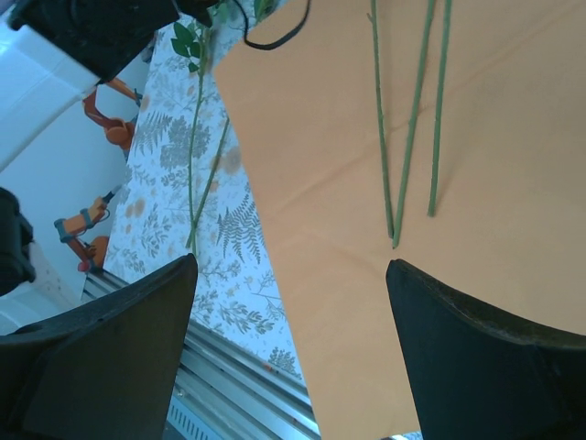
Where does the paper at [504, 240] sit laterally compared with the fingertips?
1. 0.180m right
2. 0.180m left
1
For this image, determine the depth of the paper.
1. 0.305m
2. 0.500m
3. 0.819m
1
